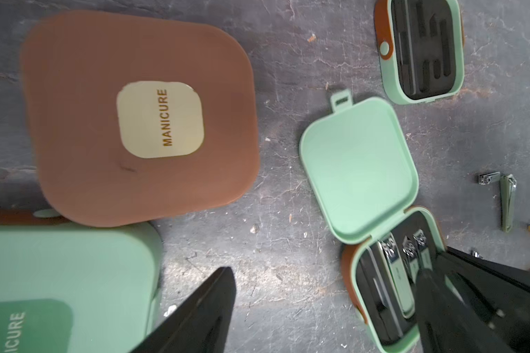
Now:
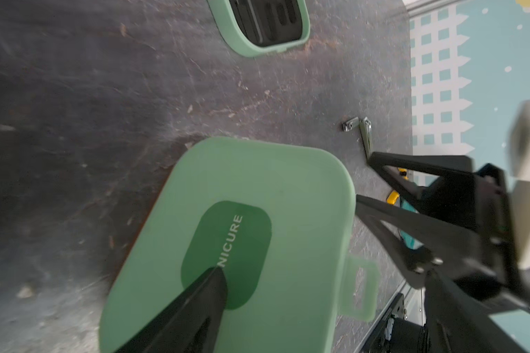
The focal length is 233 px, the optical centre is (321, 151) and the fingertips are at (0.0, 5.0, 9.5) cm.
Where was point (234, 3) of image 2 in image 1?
[399, 63]
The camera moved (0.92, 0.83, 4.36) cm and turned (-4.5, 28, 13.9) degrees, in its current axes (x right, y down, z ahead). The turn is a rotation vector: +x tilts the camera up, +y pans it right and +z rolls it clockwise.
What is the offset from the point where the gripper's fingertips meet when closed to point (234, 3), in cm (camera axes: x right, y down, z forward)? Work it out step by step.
In image 1: (399, 63)
Lens distortion: small
Without the rotation = (399, 63) rotated by (4.5, -28, -13.9) degrees = (258, 41)
Disparity in y = 41 - 3 = 38 px
Pixels from centre = 41 - 151 = -110 px
Depth = (focal length * move down - pixels from centre * move ahead) / disparity = (233 * 0.83 - (-110) * 4.36) / 38 = (193.39 - (-479.6)) / 38 = 672.99 / 38 = 17.7 cm
Right of the camera ≈ -6.6 cm
Down from the camera ≈ -10.5 cm
From the fingertips = (right, down, depth) - fingertips = (-6.6, -10.5, 17.7) - (0.0, 5.0, 9.5) = (-6.6, -15.5, 8.2) cm
Is that point where the fingertips would close? no
